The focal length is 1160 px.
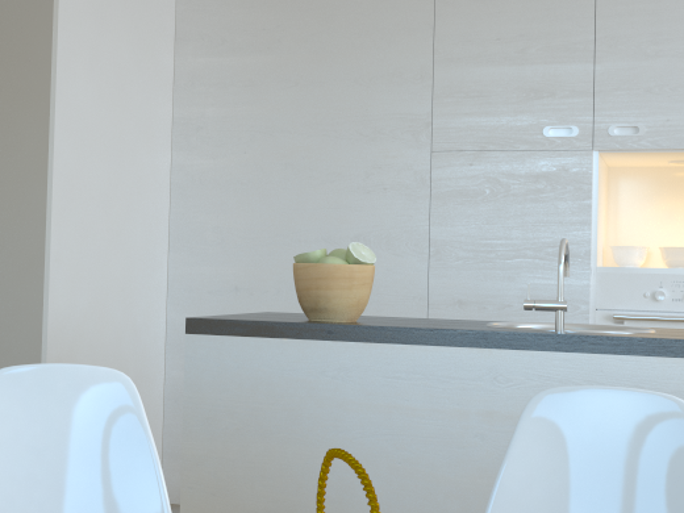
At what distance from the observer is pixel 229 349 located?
2.81 m

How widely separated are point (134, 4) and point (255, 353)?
84.6 inches

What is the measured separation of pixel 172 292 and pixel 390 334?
2.26 metres

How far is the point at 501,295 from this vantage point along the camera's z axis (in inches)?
175

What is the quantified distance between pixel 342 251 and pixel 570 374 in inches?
26.1

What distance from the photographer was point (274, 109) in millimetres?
4704

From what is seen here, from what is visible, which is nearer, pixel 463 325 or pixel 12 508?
pixel 12 508

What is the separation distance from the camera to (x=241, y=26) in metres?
4.75

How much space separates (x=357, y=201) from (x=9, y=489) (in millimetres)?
2824

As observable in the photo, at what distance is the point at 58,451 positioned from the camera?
76.8 inches

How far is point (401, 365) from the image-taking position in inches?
106

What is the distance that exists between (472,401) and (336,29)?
2.36m

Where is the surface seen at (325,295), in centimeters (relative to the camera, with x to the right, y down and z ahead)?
(-4, 9, 283)

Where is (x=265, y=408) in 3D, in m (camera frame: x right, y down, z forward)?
(-0.18, 0.36, 2.78)

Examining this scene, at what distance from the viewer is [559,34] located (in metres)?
4.40

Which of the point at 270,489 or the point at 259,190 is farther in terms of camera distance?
the point at 259,190

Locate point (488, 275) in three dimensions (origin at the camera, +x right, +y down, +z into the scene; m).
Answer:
(0.55, 0.07, 4.45)

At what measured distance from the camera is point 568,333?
8.65 ft

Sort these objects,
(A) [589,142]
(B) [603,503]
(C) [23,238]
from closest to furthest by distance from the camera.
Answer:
(B) [603,503]
(A) [589,142]
(C) [23,238]

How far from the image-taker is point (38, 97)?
5.69 metres

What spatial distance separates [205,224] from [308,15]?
947mm

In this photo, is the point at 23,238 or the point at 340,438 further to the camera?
the point at 23,238

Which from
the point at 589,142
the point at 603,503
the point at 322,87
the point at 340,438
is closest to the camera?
the point at 603,503
